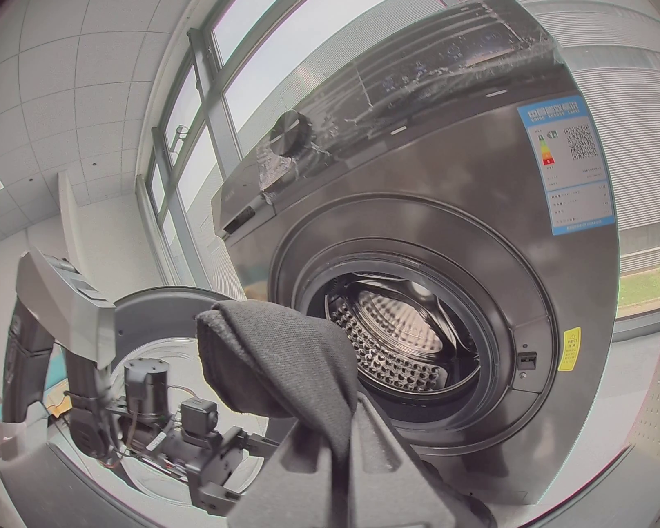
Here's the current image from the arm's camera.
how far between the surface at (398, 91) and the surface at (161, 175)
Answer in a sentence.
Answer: The surface at (161, 175) lies at a distance from the surface at (398, 91) of about 3139 mm.
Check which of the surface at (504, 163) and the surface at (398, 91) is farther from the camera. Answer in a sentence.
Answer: Of the surface at (504, 163) and the surface at (398, 91), the more remote from the camera is the surface at (398, 91).
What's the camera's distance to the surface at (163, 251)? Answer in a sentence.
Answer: The surface at (163, 251) appears at a camera distance of 2877 mm.
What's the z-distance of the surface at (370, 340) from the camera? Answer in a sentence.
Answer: In camera coordinates, the surface at (370, 340) has a depth of 512 mm.
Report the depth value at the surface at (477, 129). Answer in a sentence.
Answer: The distance between the lens and the surface at (477, 129) is 139 mm.
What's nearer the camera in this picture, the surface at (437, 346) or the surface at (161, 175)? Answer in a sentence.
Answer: Of the surface at (437, 346) and the surface at (161, 175), the lower depth value goes to the surface at (437, 346).
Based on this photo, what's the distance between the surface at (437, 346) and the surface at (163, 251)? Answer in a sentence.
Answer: The distance from the surface at (437, 346) to the surface at (163, 251) is 3807 mm.
